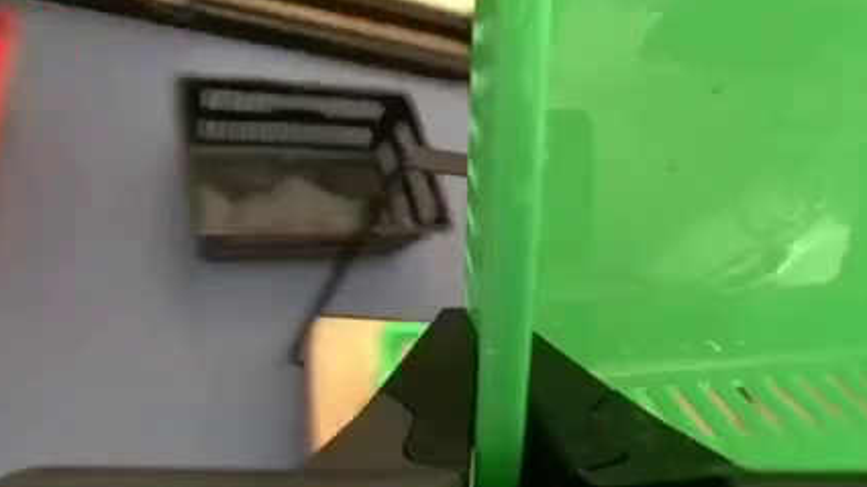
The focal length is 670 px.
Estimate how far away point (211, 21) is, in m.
0.469
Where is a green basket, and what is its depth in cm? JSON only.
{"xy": [761, 225], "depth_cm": 18.3}
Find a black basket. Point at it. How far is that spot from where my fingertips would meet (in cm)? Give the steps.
Where the fingertips would meet: pixel (472, 328), depth ≈ 10.9 cm
Black basket: pixel (286, 141), depth ≈ 43.8 cm
Forward = object depth − fingertip depth = 43.8 − 10.9 = 32.9 cm
Right of the fingertips ≈ -9.1 cm
Down from the fingertips ≈ -6.7 cm
Distance = √(forward² + right² + down²) = √(32.9² + (-9.1)² + (-6.7)²) = 34.8 cm
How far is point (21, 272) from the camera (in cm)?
33.3
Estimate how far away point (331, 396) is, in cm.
31.7
